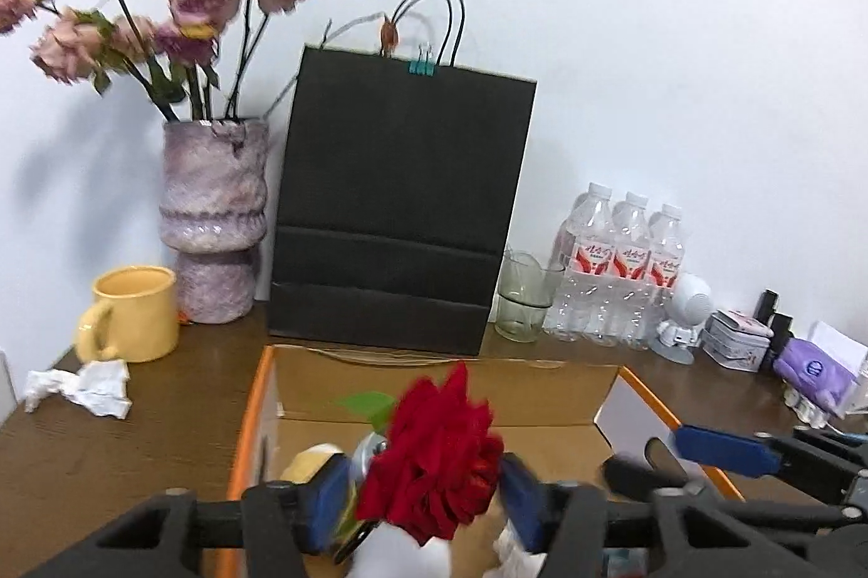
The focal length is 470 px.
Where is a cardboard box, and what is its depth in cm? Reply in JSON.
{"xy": [560, 416], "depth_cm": 44.6}
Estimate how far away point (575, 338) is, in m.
0.671
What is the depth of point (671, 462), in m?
0.348
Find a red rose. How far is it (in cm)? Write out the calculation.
Position in the image: (432, 481)
Edge pixels: (388, 430), (497, 477)
Span in the image = √((497 − 388)² + (477 − 430)²) = 119 px
True span ≈ 3.4 cm
Depth = focal length × true span ÷ span in the image = 470 × 3.4 ÷ 119 = 13.4 cm
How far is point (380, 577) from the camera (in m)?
0.223
